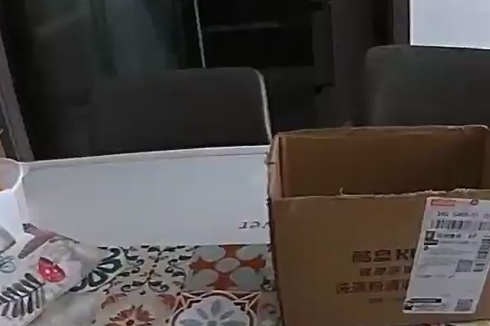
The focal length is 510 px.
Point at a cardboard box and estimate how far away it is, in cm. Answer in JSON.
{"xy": [376, 213], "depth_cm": 43.0}
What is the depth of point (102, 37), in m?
1.727
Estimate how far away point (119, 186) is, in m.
0.813
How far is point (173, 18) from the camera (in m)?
1.687
